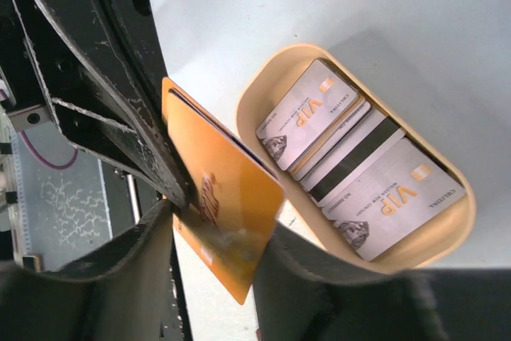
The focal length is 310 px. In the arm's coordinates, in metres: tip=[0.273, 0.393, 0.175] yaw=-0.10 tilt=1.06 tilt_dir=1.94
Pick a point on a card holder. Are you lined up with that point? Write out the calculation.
Card holder: pixel (438, 237)
Where the gripper would land if lowered straight down: (316, 190)
Offset right in the image ≈ 0.086 m
Offset up in the image ≈ -0.031 m
Image right, in the arm's axes = (cos(yaw), sin(yaw)) = (cos(-0.10), sin(-0.10)) = (0.995, -0.100)
Image up, in the arm's axes = (-sin(yaw), cos(yaw)) = (0.100, 0.995)
Move = offset right × image right + offset up × image up = 0.086 × (0.995, -0.100) + (-0.031) × (0.100, 0.995) = (0.082, -0.039) m
New position = tip + move = (0.273, 0.393) + (0.082, -0.039) = (0.355, 0.354) m
Distance to move = √(0.082² + (-0.039)²) = 0.091 m
Lined up (within 0.02 m)? 0.091 ≥ 0.02, so no
